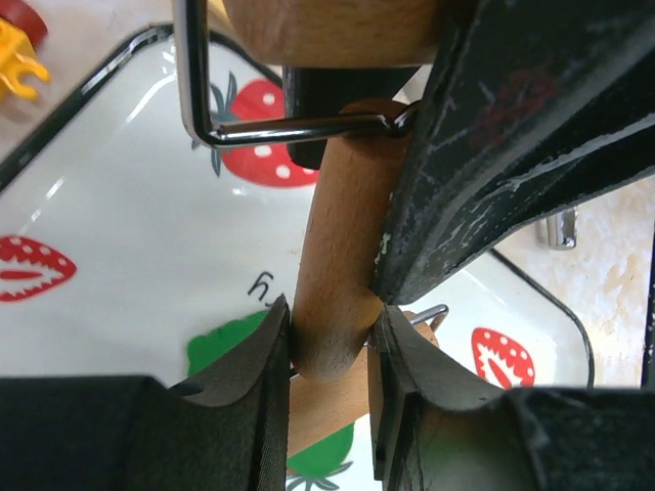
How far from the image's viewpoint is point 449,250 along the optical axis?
74 mm

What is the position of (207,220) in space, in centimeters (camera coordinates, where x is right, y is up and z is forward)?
(-6.5, 1.3, 24.0)

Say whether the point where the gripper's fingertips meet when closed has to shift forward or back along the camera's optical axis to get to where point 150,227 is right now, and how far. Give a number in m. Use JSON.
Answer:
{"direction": "forward", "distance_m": 0.081}

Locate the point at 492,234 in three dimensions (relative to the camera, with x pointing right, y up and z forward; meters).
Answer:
(0.029, 0.002, 0.077)

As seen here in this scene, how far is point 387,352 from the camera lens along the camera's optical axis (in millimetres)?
98

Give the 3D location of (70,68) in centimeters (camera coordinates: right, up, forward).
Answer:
(-13.3, 9.2, 23.0)

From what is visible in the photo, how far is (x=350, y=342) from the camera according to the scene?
0.12m

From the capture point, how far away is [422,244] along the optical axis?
7.0cm

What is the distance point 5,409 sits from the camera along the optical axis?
0.106ft

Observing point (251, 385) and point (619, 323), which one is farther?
point (619, 323)

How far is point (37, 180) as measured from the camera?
217 mm

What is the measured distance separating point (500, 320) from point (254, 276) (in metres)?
0.17

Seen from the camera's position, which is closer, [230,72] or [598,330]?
[230,72]

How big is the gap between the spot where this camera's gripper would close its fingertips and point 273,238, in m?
0.11

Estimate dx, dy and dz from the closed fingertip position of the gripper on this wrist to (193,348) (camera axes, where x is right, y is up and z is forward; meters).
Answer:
(-0.072, -0.033, 0.078)

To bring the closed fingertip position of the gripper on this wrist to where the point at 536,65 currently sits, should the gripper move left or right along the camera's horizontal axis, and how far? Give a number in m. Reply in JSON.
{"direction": "right", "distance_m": 0.016}

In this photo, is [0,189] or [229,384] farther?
[0,189]

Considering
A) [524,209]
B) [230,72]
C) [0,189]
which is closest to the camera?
[524,209]

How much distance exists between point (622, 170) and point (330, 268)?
57 millimetres

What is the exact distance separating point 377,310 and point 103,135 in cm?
18.9

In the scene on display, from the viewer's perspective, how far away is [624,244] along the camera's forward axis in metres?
0.35

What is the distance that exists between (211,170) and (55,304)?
0.330 feet

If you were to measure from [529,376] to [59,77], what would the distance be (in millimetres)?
335

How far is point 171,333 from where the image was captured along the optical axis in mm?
225

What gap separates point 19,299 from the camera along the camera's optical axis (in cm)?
20.6

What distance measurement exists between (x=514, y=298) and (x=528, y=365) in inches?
1.86

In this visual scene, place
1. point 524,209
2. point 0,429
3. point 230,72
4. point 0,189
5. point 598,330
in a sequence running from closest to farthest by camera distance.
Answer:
point 0,429 → point 524,209 → point 0,189 → point 230,72 → point 598,330
